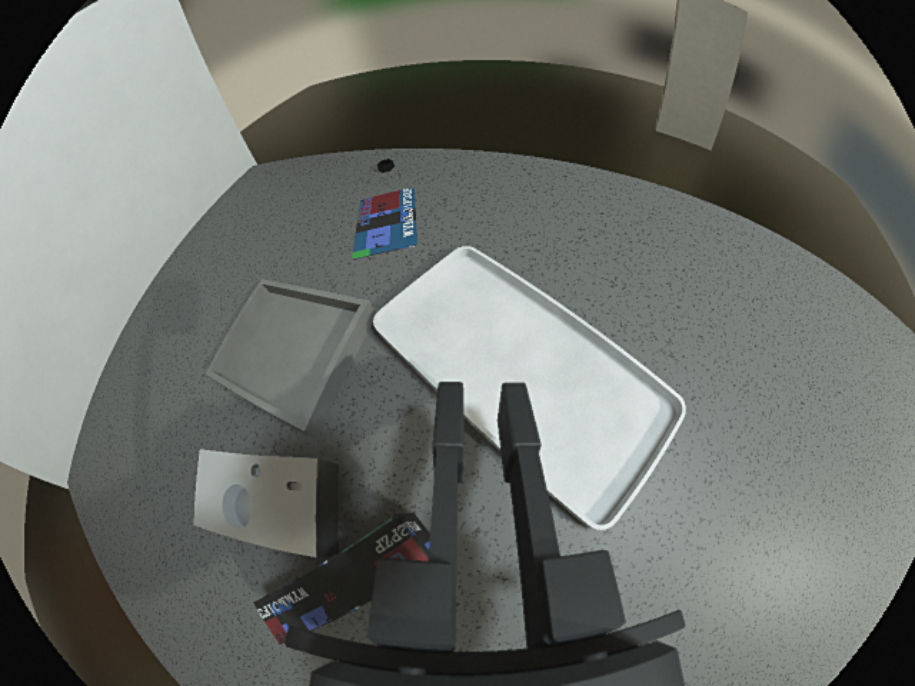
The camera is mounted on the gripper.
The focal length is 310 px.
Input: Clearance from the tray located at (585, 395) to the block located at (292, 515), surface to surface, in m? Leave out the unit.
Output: 0.07
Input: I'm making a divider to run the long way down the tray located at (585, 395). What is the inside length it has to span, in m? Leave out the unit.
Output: 0.17
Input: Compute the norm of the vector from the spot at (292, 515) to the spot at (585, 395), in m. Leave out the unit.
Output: 0.17
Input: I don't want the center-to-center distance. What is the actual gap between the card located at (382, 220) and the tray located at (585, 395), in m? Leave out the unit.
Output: 0.04
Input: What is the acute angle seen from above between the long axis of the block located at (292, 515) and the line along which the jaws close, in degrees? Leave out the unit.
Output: 4
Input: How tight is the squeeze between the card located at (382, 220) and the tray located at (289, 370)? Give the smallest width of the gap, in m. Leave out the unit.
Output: 0.04
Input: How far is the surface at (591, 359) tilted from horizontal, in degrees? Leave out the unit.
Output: 0
